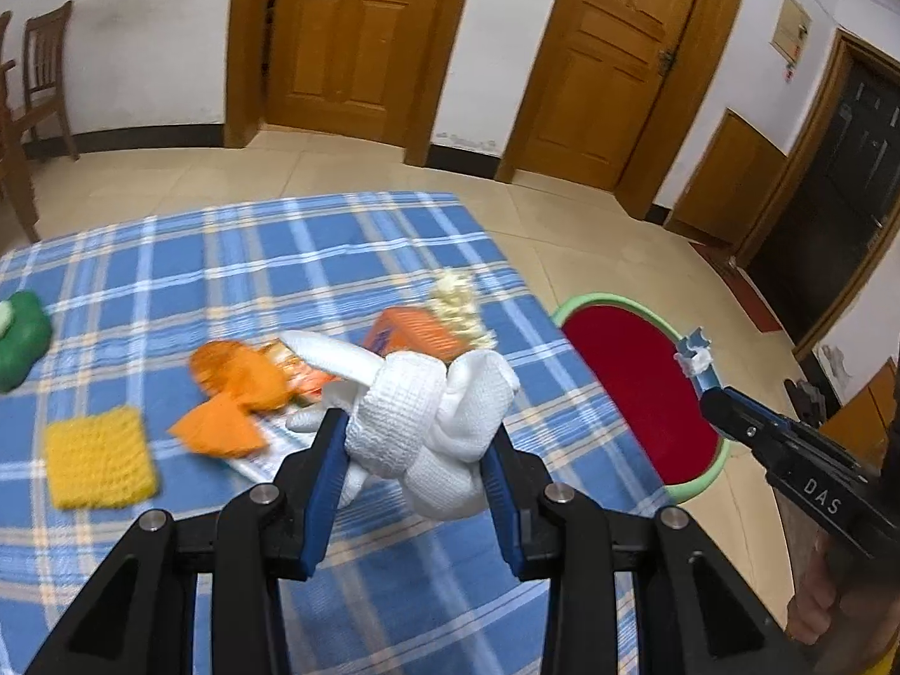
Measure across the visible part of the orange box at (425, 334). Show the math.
Physical size ≈ 5.4 cm
Edge pixels: (371, 328), (457, 338)
Size in the image = √((457 - 371)² + (338 - 328)²) = 87 px
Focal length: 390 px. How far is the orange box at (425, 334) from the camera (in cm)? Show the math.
Distance = focal length · physical size / size in the image = 390 · 5.4 / 87 = 24.2 cm
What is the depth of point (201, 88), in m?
1.37
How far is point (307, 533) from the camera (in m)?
0.07
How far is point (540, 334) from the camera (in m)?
0.32
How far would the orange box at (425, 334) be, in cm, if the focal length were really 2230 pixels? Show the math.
Distance = focal length · physical size / size in the image = 2230 · 5.4 / 87 = 138.4 cm
